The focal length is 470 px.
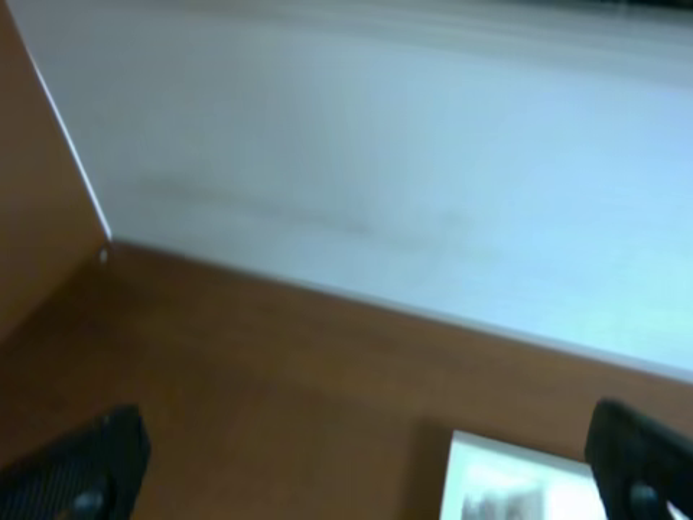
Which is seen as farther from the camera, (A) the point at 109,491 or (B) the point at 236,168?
(B) the point at 236,168

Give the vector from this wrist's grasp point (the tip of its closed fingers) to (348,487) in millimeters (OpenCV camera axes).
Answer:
(-1, 202, 390)

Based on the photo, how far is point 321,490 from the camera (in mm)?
484

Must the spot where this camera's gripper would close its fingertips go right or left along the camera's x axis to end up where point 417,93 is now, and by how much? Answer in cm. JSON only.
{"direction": "right", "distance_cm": 6.4}

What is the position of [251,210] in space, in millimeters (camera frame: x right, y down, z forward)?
(-122, -65, 617)

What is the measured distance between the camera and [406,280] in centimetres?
61.4

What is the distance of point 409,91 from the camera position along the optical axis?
442mm

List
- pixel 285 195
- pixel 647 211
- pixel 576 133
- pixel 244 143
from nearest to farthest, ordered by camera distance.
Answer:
pixel 576 133 → pixel 647 211 → pixel 244 143 → pixel 285 195

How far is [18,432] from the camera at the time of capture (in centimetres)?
53.2

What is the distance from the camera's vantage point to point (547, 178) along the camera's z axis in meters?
0.455

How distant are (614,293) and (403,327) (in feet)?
0.857

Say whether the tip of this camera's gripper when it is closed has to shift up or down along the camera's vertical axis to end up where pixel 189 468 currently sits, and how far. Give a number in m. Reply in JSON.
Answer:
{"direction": "down", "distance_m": 0.186}

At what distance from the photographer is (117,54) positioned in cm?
52.2

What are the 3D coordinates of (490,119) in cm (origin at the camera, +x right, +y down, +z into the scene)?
(13.6, -13.3, 43.5)

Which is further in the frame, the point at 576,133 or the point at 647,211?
the point at 647,211

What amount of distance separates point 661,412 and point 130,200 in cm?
74.9

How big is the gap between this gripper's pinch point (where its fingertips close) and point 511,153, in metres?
0.411

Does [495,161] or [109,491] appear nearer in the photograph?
[109,491]

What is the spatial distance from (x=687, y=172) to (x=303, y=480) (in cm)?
47.8

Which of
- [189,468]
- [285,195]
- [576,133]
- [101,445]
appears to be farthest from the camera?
[285,195]

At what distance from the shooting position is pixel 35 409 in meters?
0.551

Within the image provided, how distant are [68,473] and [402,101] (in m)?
0.432

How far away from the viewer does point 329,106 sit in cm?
48.0

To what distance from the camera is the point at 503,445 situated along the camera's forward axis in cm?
51.3

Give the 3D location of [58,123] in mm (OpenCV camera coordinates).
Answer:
(-368, -175, 616)

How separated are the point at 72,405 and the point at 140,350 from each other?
93 millimetres

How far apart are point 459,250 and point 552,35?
9.88 inches
